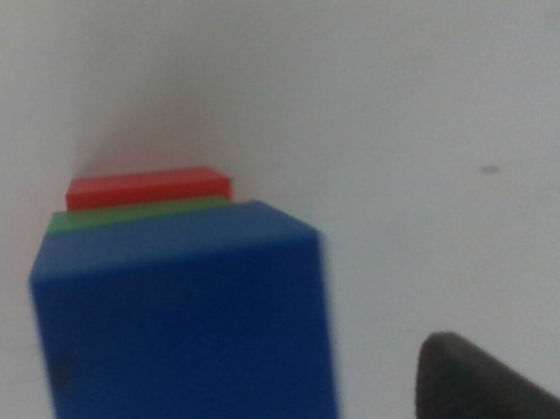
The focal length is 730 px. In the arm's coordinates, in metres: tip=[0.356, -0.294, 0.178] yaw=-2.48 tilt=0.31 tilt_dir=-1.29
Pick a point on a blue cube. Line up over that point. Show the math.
Blue cube: pixel (186, 348)
Going straight down, the gripper lands at: (178, 327)
Offset right in the picture ≈ 0.001 m
Offset up in the picture ≈ -0.005 m
Picture right, in the arm's axes = (cos(yaw), sin(yaw)) = (cos(-2.48), sin(-2.48)) = (-0.789, -0.614)
Picture up, in the arm's axes = (-sin(yaw), cos(yaw)) = (0.614, -0.789)
Move = offset right * picture right + offset up * picture up = 0.001 * (-0.789, -0.614) + (-0.005) * (0.614, -0.789) = (-0.004, 0.003) m
Target = tip + move = (0.356, -0.294) + (-0.004, 0.003) = (0.352, -0.291) m
Length of the move = sqrt((-0.004)^2 + 0.003^2) = 0.005 m
Lined up before moving (within 0.02 m)? 0.005 < 0.02, so yes
